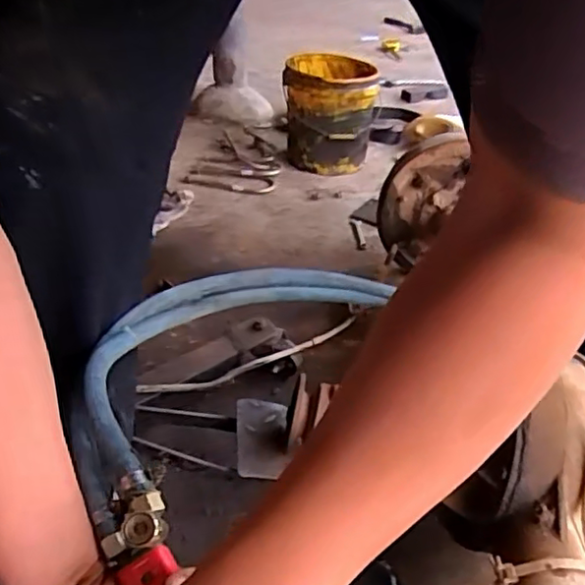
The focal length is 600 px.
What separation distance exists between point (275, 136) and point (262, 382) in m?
1.014

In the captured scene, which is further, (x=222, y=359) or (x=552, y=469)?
(x=222, y=359)

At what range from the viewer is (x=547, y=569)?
20.10 inches

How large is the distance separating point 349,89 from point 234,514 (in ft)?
3.784

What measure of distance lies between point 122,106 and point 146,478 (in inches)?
10.65

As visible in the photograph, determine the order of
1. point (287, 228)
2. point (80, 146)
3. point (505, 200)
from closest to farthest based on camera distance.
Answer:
point (505, 200)
point (80, 146)
point (287, 228)

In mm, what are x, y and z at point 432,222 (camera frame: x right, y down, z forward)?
(279, -137, 1200)

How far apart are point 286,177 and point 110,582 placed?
54.02 inches

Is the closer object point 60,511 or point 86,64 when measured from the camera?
point 60,511

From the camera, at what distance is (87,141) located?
484mm

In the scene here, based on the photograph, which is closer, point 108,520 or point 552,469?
point 108,520

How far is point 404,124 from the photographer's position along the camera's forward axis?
6.596 feet

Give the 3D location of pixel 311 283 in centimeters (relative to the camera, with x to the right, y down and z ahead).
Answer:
(2.3, -0.9, 70.8)

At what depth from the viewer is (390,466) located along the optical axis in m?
0.255

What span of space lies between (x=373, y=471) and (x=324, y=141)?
149.1 cm

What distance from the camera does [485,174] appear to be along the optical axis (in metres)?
0.274

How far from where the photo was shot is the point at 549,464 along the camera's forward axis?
58.0 cm

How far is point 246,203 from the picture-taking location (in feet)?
5.226

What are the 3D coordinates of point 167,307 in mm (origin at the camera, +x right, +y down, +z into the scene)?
(-124, 17, 634)

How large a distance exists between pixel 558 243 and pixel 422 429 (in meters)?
0.097

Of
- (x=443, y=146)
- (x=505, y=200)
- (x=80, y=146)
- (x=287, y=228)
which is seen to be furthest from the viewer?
(x=287, y=228)

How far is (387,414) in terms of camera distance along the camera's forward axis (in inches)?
10.23

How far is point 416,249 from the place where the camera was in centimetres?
123.6
